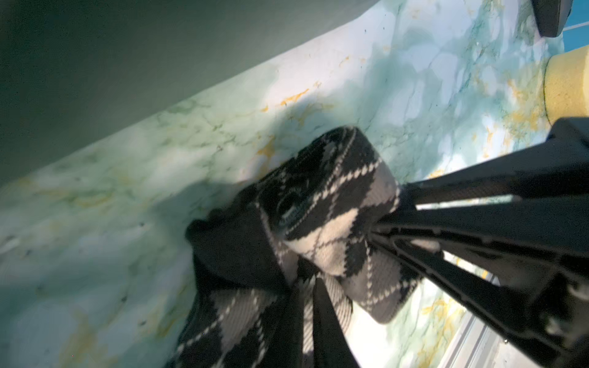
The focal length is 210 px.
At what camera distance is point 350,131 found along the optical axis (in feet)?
0.272

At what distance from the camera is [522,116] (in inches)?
10.06

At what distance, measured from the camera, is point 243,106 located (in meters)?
0.095

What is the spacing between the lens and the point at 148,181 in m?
0.079

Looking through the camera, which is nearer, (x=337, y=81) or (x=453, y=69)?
(x=337, y=81)

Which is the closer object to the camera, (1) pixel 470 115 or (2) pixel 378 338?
(2) pixel 378 338

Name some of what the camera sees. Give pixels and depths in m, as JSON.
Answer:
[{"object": "socks", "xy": [337, 204], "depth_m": 0.080}]

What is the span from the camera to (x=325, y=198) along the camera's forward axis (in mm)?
76

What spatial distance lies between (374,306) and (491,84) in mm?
243

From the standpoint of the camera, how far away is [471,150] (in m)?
0.196

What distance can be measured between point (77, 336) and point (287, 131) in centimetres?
10.6

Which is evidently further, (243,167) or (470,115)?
(470,115)

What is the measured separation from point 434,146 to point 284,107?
13.1 cm

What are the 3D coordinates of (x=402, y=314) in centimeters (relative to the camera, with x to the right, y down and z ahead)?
(7.1, 9.9, 15.2)

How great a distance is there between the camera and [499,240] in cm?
6.5

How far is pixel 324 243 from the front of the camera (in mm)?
84

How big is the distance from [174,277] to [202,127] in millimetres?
59

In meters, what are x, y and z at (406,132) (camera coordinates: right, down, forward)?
(0.073, -0.026, 0.150)
